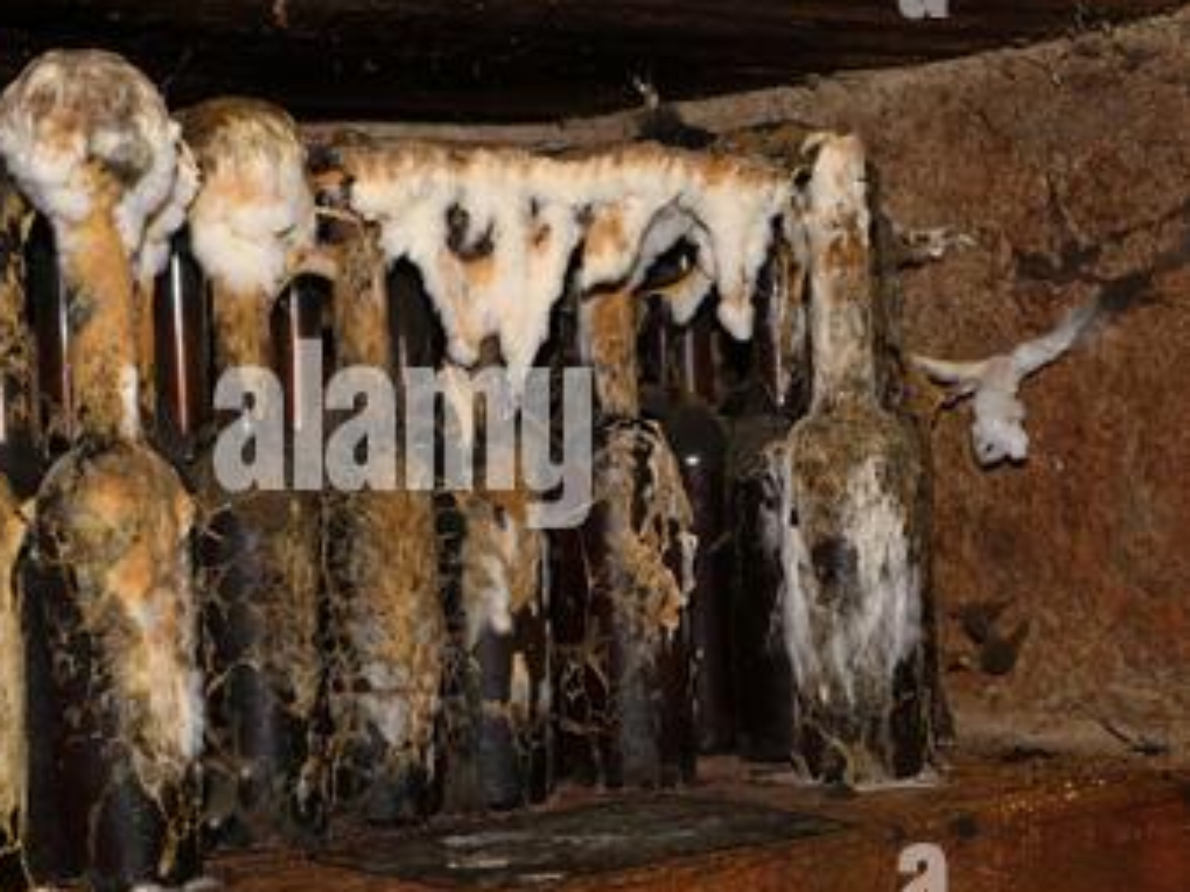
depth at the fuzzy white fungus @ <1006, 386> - 174.1 centimeters
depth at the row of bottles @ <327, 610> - 150.6 centimeters
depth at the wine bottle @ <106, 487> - 137.7 centimeters
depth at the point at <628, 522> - 159.6 centimeters
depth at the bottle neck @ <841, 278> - 160.4 centimeters
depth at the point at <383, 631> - 150.4 centimeters
